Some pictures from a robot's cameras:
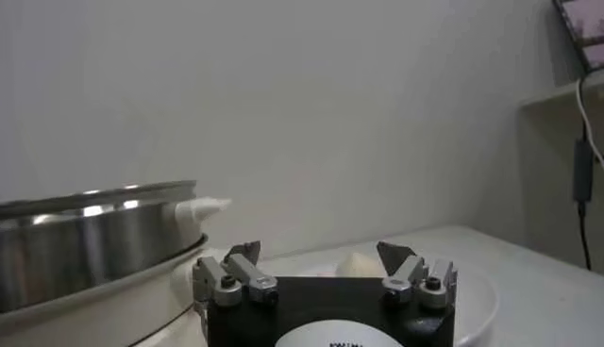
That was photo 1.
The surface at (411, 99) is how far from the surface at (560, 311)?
529 mm

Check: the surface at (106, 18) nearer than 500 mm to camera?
no

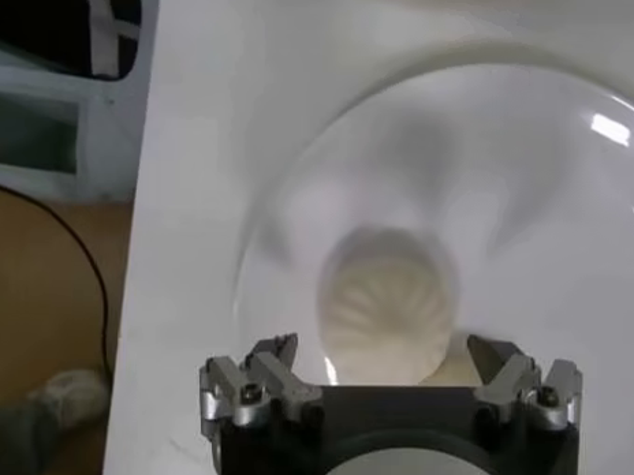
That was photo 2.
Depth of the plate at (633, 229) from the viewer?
265 mm

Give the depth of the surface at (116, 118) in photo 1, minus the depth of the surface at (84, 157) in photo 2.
-172 mm

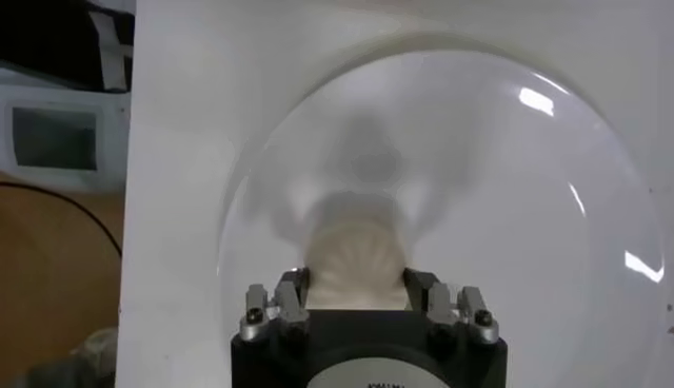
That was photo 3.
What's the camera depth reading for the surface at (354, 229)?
230 mm

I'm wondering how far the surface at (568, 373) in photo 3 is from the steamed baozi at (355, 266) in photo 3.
193 mm

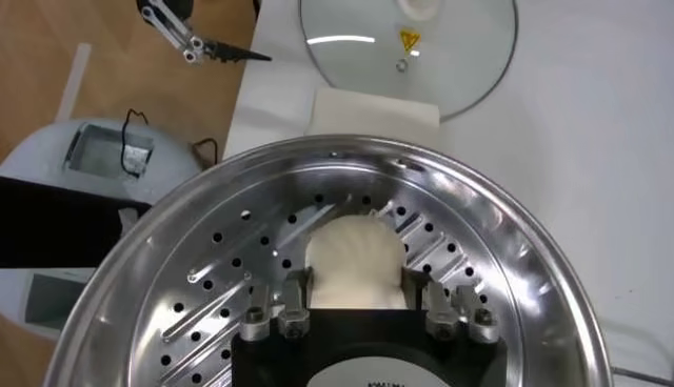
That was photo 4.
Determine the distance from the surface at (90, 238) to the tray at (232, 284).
699 mm

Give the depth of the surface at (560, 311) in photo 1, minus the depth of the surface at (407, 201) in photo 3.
119 mm

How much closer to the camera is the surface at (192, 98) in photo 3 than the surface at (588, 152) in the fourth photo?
190 mm

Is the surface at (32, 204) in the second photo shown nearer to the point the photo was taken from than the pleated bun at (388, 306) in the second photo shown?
no

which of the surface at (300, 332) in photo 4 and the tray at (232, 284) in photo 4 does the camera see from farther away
the tray at (232, 284) in photo 4

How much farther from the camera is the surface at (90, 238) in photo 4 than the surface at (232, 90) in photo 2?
467 mm

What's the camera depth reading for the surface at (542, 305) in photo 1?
389 mm

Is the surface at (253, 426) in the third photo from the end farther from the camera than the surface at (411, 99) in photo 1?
no

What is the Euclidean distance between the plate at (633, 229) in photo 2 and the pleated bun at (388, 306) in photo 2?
172 mm

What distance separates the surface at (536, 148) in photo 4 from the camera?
431 mm

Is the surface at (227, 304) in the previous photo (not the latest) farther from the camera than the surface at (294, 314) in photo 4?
yes

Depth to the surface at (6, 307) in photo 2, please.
1114 mm

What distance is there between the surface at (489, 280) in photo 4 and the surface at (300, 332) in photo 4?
167 mm

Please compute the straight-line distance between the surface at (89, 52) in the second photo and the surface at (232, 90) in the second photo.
631 mm

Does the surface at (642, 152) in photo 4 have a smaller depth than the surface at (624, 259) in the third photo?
no

